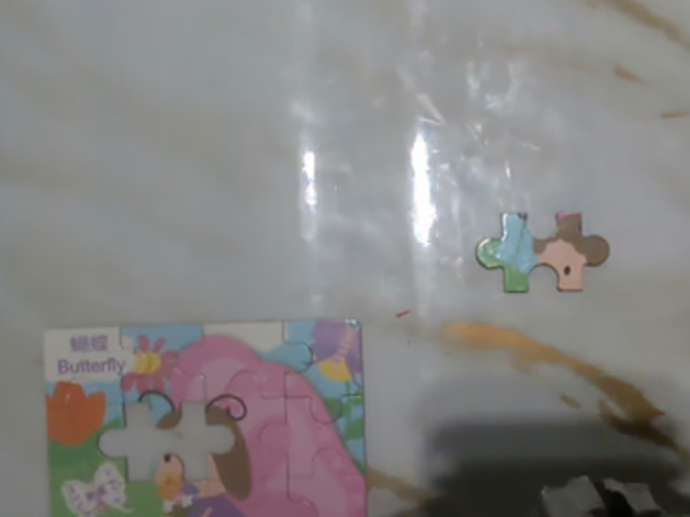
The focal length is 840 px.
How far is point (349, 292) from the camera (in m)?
0.33
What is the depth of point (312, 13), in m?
0.33
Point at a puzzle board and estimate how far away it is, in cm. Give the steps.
Location: (206, 415)
Edge pixels: (51, 485), (362, 474)
Apparent size = sqrt((362 - 51)^2 + (485 - 474)^2) = 311 px
Real size: about 11.9 cm
Distance from the camera = focal length * real size / apparent size = 840 * 11.9 / 311 = 32.1 cm
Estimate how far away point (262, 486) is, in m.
0.33
